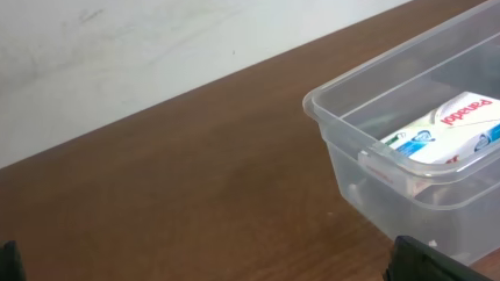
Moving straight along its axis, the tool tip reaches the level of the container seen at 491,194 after 10.7 cm.
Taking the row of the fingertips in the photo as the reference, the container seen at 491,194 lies above it.
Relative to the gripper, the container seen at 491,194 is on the right.
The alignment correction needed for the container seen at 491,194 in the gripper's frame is 16.4 cm right and 5.9 cm down.
